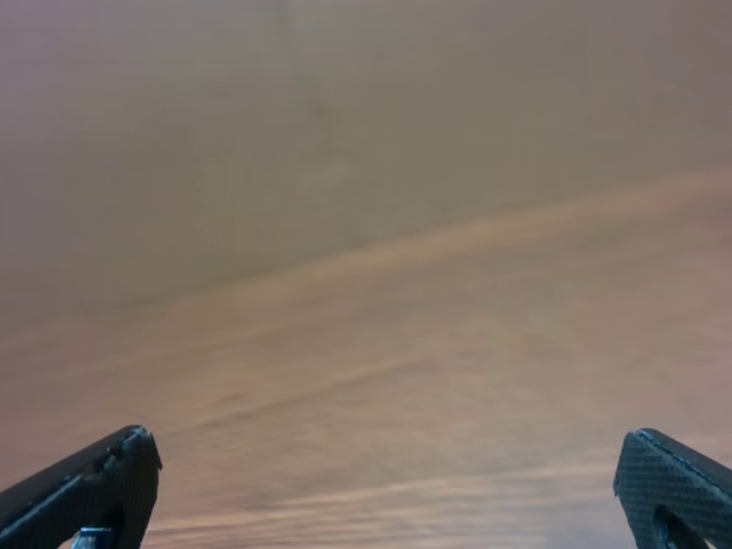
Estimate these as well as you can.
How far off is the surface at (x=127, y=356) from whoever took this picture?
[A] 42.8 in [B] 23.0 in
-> B
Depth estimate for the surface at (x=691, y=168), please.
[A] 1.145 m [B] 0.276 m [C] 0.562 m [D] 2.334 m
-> C
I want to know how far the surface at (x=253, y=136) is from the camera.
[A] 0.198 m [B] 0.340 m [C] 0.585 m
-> C
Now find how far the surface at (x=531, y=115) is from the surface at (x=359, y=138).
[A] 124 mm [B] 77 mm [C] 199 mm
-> C
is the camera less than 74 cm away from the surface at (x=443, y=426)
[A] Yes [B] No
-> A
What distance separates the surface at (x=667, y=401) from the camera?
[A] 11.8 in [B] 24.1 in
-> A
